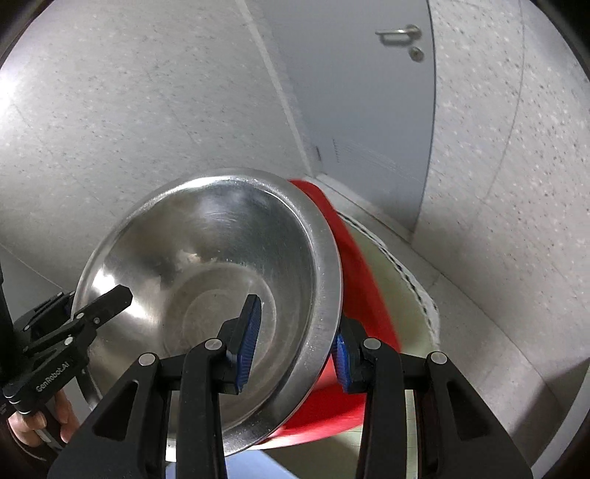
[request] Is the red tub @ (358, 280) nearer than 21 cm to the camera or not? Answer yes or no.
[reply] Yes
[request] Distance of the red tub @ (358, 280) relative to point (336, 329) (cm)? Leave out the unit.
[reply] 7.2
[request] Is it point (101, 290) or point (153, 125) that's farther from the camera?
[reply] point (153, 125)
[request] how far behind point (336, 329), depth-wise, is point (281, 93) (cm)? Leave out the unit.
[reply] 105.0
[request] What's the z-distance of point (309, 125) from the camera (cm)? Leave out the unit.
[reply] 128.8
[request] Point (387, 199) is less than 60 cm from camera, true? Answer yes or no.
[reply] No
[request] How far is point (467, 269) from me, looking through this camera (cm)? Leave out the unit.
[reply] 82.9
